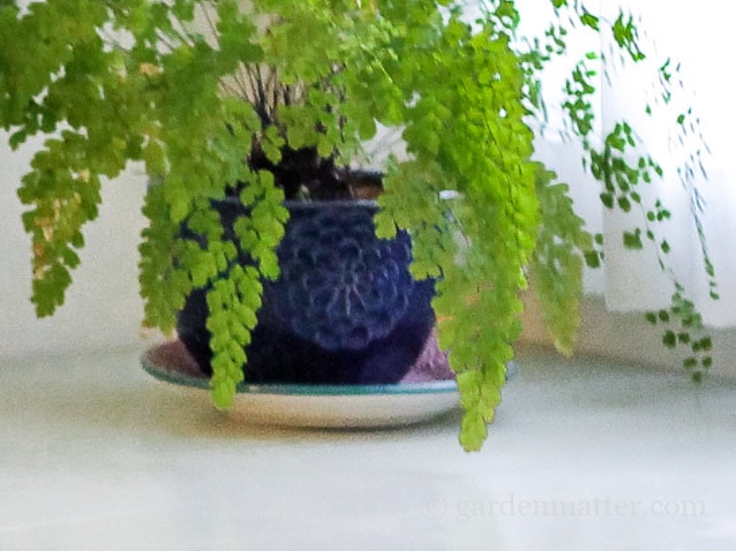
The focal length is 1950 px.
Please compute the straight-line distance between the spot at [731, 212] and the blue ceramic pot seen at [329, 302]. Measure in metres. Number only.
0.26

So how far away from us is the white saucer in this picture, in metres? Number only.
1.19

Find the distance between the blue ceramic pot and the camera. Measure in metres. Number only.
1.20

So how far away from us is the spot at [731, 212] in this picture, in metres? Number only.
1.22

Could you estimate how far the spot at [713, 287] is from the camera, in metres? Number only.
1.22

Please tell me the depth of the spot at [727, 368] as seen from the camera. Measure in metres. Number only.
1.34

